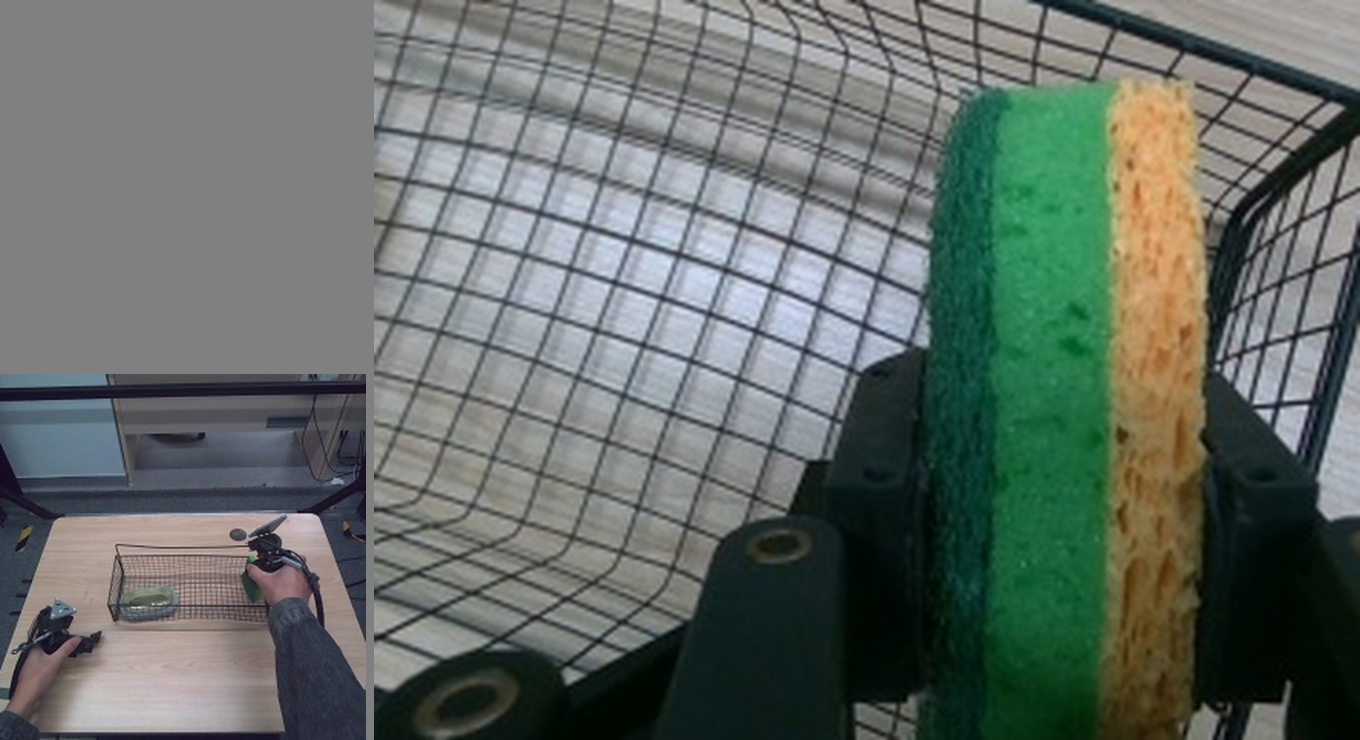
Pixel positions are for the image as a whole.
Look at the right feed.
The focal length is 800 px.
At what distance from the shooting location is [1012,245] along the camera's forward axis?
0.07m

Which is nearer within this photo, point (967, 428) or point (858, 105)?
point (967, 428)

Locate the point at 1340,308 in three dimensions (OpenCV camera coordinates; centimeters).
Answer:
(7.8, -1.0, 12.3)

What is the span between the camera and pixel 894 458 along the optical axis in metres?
0.08

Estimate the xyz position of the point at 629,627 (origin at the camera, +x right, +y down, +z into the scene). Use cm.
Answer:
(-5.7, 6.3, 20.5)

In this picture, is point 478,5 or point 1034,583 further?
point 478,5

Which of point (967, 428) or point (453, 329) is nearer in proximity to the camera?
point (967, 428)

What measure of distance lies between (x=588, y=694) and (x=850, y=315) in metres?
0.15

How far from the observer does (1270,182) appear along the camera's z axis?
0.560ft

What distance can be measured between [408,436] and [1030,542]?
20.0cm

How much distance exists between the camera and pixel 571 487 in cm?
21.4

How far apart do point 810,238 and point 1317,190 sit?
0.13 m

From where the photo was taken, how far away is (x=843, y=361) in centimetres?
20.7

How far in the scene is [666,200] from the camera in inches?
8.64

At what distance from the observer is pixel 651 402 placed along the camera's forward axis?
21.3 cm

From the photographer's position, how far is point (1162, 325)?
71mm

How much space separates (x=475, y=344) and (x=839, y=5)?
132 millimetres
